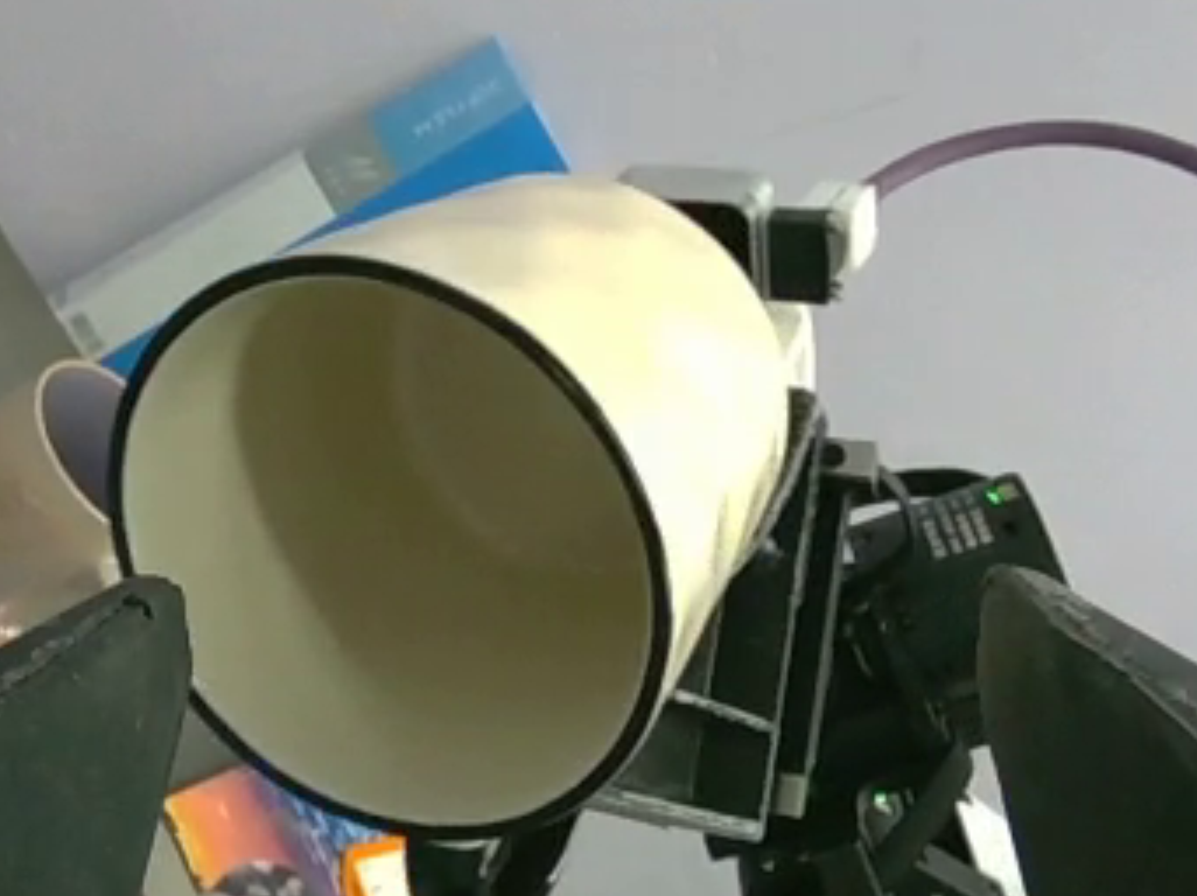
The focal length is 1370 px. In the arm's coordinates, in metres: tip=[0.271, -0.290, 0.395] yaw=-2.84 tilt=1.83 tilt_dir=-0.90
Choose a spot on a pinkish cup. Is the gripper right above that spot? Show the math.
Pinkish cup: at (8, 502)
Spot straight below the gripper: below the picture
Offset right in the picture ≈ -0.003 m
Offset up in the picture ≈ 0.342 m
Picture right, in the arm's axes = (cos(yaw), sin(yaw)) = (cos(-2.84), sin(-2.84)) = (-0.955, -0.297)
Picture up, in the arm's axes = (-sin(yaw), cos(yaw)) = (0.297, -0.955)
Move = offset right × picture right + offset up × picture up = -0.003 × (-0.955, -0.297) + 0.342 × (0.297, -0.955) = (0.104, -0.326) m
Target = tip + move = (0.271, -0.290) + (0.104, -0.326) = (0.375, -0.616) m
Distance to move = √(0.104² + (-0.326)²) = 0.342 m
Lined up (within 0.02 m)? 0.342 ≥ 0.02, so no
